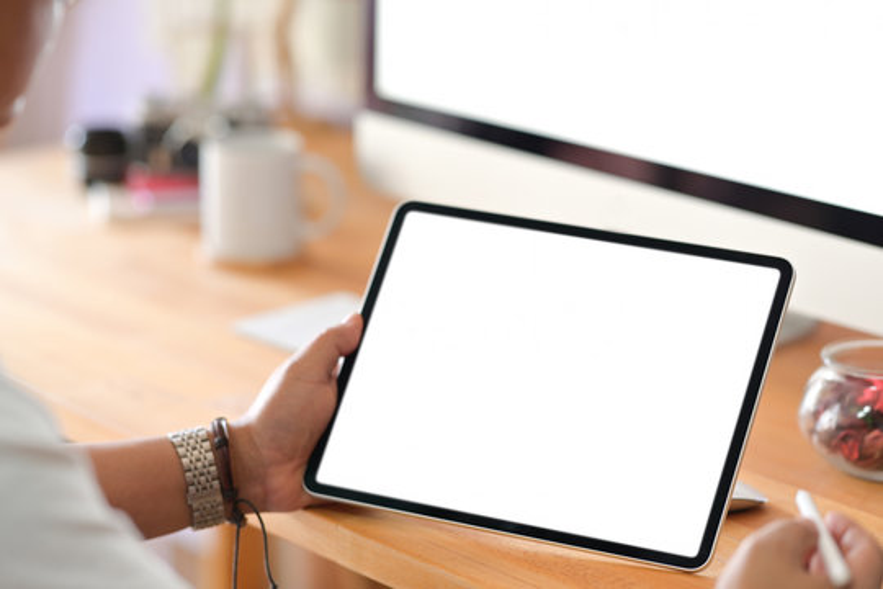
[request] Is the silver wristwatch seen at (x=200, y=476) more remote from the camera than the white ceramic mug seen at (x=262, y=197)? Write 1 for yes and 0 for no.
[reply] 0
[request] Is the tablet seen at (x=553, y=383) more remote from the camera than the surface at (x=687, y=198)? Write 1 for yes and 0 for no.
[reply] 0
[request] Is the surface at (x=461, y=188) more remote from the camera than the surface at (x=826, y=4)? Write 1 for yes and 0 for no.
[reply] 1
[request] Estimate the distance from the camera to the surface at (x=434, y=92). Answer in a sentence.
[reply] From the viewpoint of this photo, the surface at (x=434, y=92) is 1.6m away.
